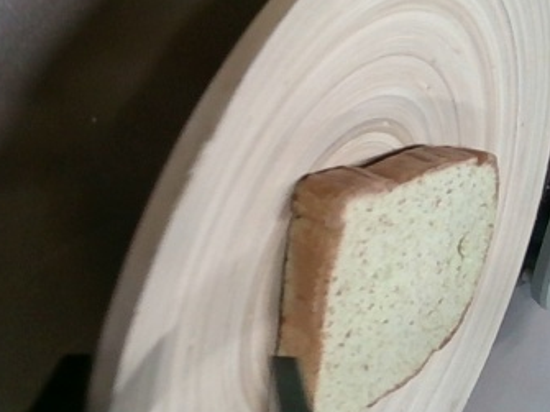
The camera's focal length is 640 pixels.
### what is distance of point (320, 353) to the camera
0.218 m.

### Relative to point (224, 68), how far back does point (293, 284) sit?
0.077 m.

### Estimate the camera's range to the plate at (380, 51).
0.213 m.

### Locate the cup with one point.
I can't spot any cup.

